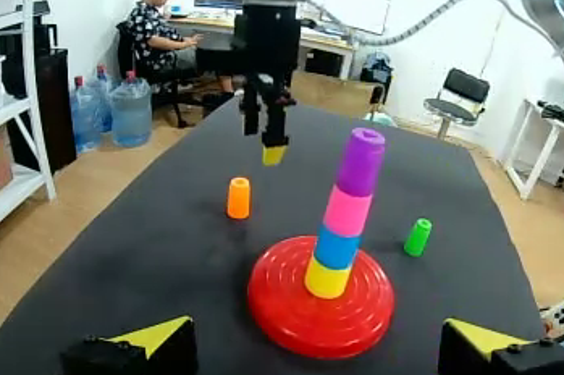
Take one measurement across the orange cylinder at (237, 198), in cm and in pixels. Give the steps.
True span ≈ 6.2 cm
Edge pixels: (236, 219), (240, 177)
Span in the image = √((240 - 236)² + (219 - 177)²) = 42 px
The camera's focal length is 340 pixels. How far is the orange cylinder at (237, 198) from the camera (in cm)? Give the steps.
Distance from the camera = focal length · true span / span in the image = 340 · 6.2 / 42 = 50.2 cm
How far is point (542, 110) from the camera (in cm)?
204.2
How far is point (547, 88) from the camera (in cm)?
238.5
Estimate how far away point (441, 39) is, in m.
2.60
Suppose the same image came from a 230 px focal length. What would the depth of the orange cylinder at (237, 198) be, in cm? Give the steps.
Distance from the camera = focal length · true span / span in the image = 230 · 6.2 / 42 = 34.0 cm
